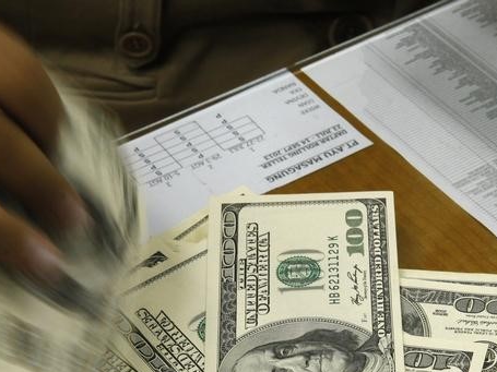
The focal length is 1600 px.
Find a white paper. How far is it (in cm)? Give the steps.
Pixel: (236, 148)
Edge pixels: (135, 179), (339, 116)
Span in pixels = √((339 - 135)² + (179 - 116)²) = 214 px
True span ≈ 9.3 cm
Depth = focal length · true span / span in pixels = 1600 · 9.3 / 214 = 69.5 cm
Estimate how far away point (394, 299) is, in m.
0.624
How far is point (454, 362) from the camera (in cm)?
60.4
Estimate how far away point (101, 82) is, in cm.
79.3
